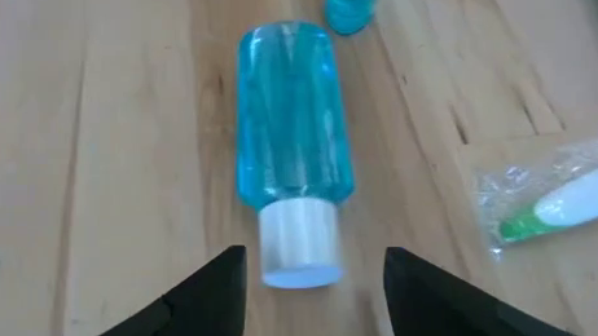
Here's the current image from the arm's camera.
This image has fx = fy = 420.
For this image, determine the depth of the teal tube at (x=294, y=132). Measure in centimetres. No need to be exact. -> 13
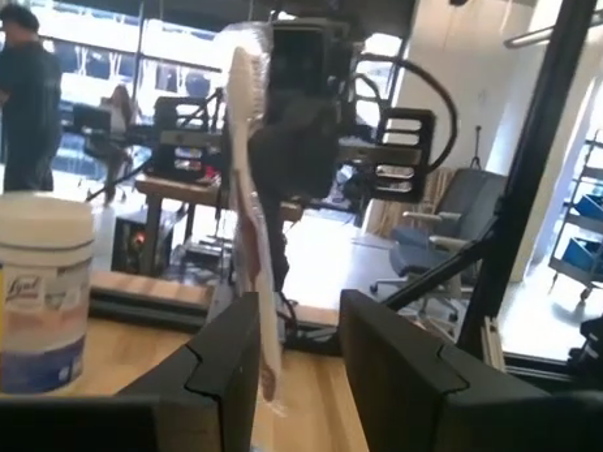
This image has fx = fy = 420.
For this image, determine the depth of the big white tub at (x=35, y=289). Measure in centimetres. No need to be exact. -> 39
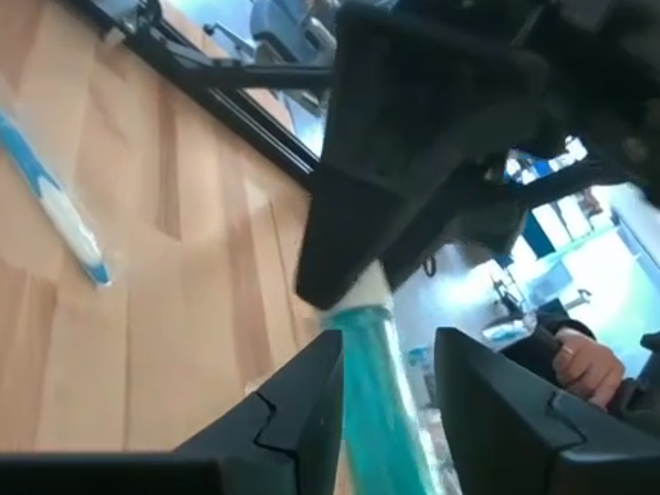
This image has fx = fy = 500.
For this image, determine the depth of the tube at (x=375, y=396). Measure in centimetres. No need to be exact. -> 12
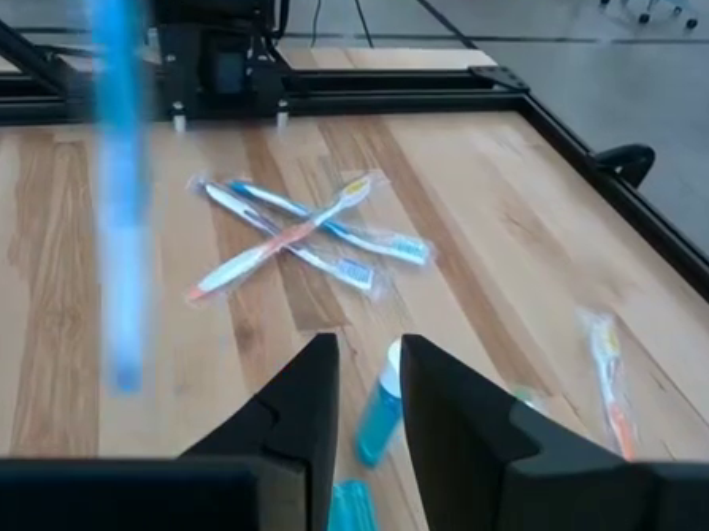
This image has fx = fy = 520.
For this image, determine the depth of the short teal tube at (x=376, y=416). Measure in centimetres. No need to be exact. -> 28
